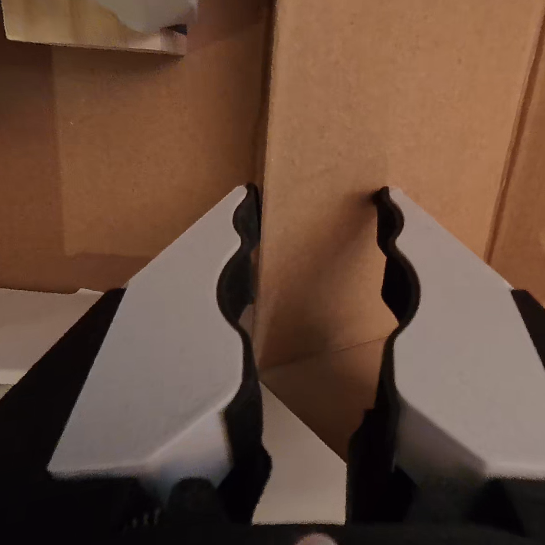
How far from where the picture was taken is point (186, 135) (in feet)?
0.559

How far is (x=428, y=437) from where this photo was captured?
0.225 ft

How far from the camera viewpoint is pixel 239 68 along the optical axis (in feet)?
0.525

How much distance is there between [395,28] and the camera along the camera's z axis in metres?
0.125

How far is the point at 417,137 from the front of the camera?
14.4 centimetres

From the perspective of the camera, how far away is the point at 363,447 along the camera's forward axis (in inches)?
4.83

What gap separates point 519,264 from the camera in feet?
0.577

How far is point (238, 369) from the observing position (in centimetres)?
7.8
